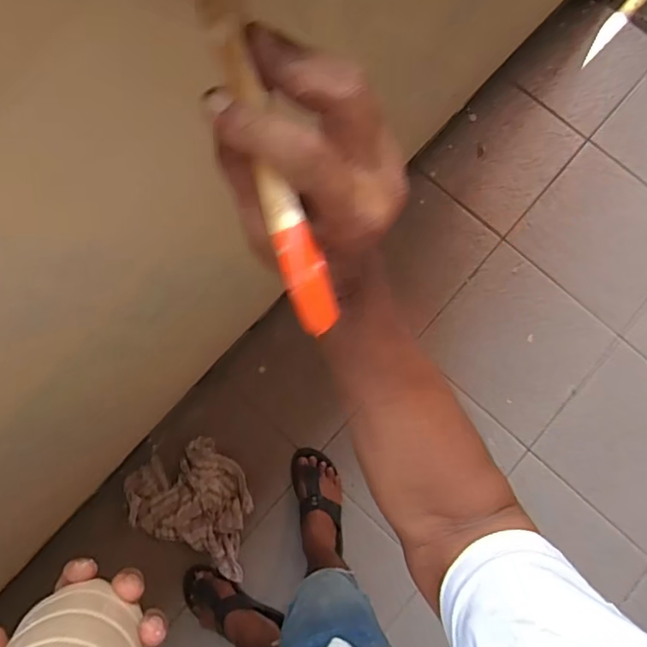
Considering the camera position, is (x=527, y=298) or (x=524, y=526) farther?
(x=527, y=298)

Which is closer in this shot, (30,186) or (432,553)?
(432,553)

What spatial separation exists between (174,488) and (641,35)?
176.9 cm

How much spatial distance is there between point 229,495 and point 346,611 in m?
0.727

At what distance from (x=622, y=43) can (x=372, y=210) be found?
1.634 meters

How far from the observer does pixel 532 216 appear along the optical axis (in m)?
1.451

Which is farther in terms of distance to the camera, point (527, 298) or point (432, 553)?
point (527, 298)

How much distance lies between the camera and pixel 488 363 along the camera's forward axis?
4.621 feet

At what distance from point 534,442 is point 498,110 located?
91.8 cm

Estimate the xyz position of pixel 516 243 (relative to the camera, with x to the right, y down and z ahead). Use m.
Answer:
(0.546, -0.234, 1.473)

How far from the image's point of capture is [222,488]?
1.326m

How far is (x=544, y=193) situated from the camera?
1480mm

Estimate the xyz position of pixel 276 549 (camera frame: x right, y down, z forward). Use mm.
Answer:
(-115, 545, 1333)

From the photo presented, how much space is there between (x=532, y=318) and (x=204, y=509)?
40.03 inches

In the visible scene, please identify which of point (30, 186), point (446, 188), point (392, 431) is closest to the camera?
point (392, 431)

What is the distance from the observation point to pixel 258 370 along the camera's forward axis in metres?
1.319

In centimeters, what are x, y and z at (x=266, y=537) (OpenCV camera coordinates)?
(-14.1, 51.8, 134.0)

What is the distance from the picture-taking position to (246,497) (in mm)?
1330

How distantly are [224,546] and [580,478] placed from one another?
89.6cm

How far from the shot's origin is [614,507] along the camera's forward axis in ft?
4.470

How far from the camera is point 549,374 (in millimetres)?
1499

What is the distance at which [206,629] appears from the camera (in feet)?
4.236

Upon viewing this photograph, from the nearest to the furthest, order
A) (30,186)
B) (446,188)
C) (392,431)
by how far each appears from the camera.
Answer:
(392,431)
(30,186)
(446,188)
